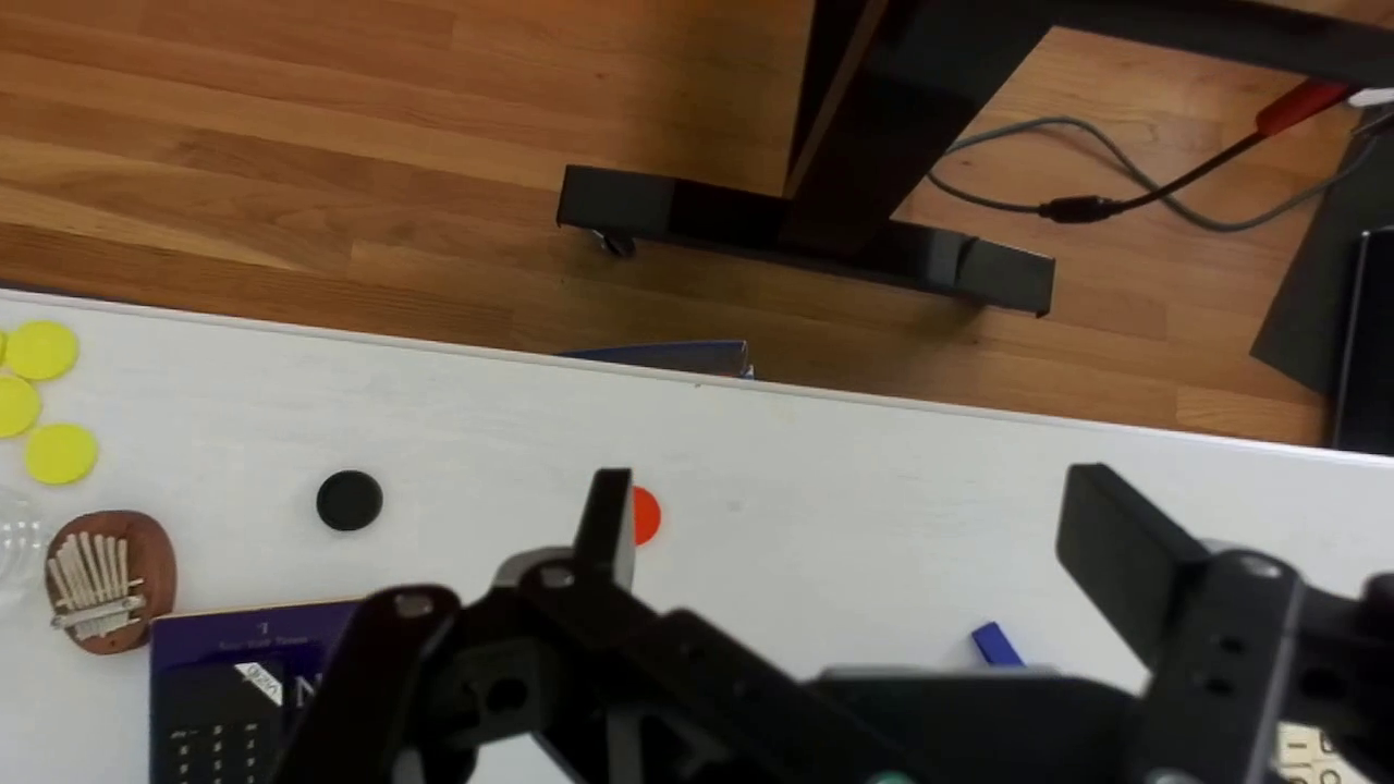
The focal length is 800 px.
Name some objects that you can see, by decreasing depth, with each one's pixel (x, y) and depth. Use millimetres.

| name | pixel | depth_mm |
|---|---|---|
| dark blue book | [719, 357] | 852 |
| black metal stand | [888, 86] | 579 |
| yellow round disc | [37, 351] | 423 |
| yellow round disc | [20, 403] | 419 |
| black round disc | [346, 500] | 417 |
| yellow round disc | [57, 453] | 416 |
| clear glass jar | [23, 534] | 406 |
| wooden kalimba | [110, 574] | 396 |
| dark blue book | [229, 688] | 359 |
| black calculator | [219, 723] | 357 |

